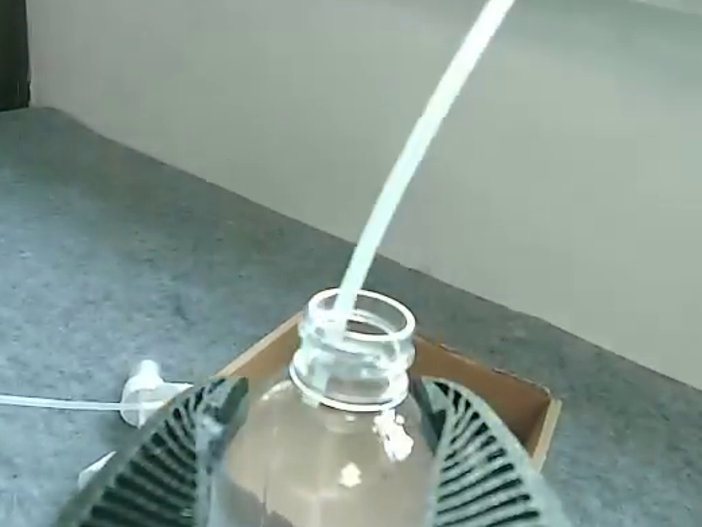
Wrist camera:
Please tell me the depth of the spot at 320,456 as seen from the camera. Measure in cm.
Around 10.0 centimetres.
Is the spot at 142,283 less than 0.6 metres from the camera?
yes
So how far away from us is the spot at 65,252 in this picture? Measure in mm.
It's roughly 453 millimetres from the lens.
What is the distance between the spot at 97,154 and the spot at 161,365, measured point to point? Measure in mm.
349 millimetres or so.
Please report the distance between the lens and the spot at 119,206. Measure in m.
I'd say 0.532 metres.
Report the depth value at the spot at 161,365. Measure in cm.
Roughly 36.0 centimetres from the viewpoint.
